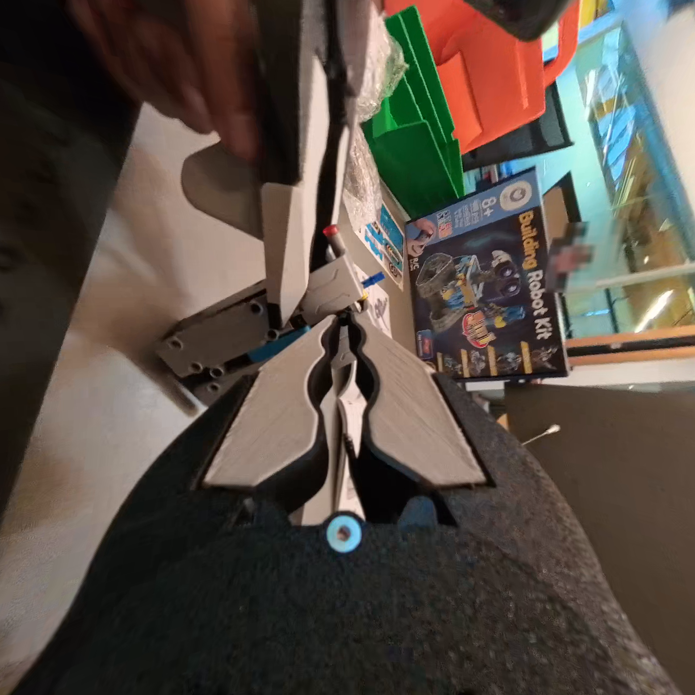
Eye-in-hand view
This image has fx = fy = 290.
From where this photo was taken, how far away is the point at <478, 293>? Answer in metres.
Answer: 0.488 metres
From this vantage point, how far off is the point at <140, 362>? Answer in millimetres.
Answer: 162 millimetres
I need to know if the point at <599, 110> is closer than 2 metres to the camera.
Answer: no
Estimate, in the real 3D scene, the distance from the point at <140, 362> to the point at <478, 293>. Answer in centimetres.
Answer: 47.8 centimetres
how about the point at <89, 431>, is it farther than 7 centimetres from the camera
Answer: yes
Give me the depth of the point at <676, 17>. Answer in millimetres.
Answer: 3451 millimetres
